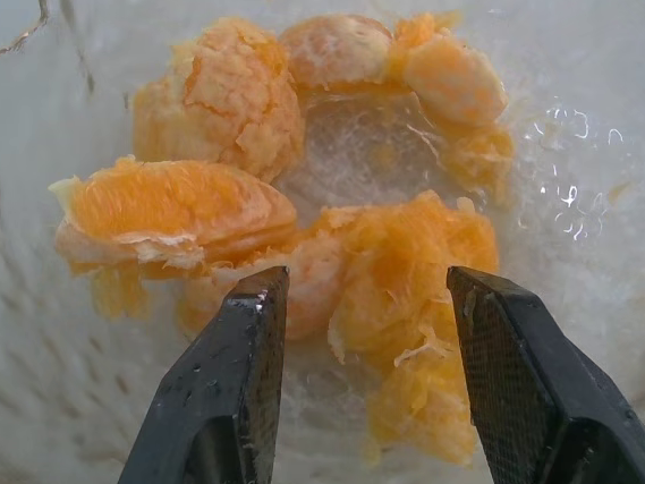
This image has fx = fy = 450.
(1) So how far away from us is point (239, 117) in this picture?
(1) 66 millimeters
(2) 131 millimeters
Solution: 2
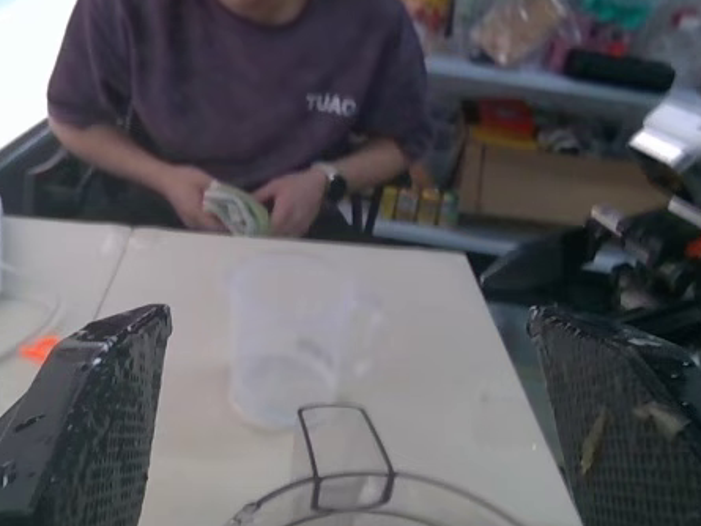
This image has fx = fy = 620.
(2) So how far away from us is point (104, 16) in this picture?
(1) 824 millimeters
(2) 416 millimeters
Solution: 1
